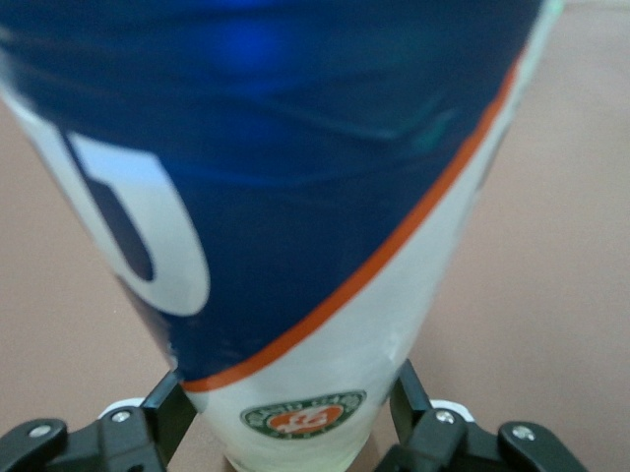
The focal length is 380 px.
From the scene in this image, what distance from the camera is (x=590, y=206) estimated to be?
0.308 metres

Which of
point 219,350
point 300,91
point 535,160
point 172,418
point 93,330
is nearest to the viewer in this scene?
point 300,91

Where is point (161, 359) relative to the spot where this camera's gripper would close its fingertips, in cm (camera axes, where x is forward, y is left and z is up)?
(5.2, 7.8, -0.6)

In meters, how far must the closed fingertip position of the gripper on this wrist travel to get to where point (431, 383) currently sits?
0.088

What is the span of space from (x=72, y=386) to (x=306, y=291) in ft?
0.623

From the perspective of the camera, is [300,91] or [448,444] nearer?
[300,91]

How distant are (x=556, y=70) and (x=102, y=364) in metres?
0.569

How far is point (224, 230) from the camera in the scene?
0.077m

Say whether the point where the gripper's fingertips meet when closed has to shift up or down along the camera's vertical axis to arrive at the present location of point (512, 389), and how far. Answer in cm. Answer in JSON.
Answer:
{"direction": "down", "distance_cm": 2.0}

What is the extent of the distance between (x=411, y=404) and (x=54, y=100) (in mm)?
122

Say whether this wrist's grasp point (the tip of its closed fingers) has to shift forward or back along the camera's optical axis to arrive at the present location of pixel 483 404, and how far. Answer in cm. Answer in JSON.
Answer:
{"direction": "forward", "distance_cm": 3.9}

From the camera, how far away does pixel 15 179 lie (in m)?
0.314

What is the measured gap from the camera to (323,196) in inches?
3.00

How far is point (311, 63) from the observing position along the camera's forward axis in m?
0.066

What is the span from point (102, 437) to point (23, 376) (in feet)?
0.497

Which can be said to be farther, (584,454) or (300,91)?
(584,454)

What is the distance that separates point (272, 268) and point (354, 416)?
0.205 ft

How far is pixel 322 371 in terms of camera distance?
0.096 metres

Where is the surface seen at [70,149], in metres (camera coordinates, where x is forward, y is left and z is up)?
(0.079, 0.051, 0.019)

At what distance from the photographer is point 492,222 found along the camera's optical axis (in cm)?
29.3

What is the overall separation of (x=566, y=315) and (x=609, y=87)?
359 mm

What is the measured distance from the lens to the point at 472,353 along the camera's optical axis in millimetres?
222

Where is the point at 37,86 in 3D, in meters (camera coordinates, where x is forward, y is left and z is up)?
(0.076, 0.056, 0.031)

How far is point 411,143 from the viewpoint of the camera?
0.079 m

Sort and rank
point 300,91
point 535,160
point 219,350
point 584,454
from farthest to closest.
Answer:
point 535,160, point 584,454, point 219,350, point 300,91

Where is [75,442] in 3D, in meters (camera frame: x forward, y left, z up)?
(0.104, 0.067, -0.056)
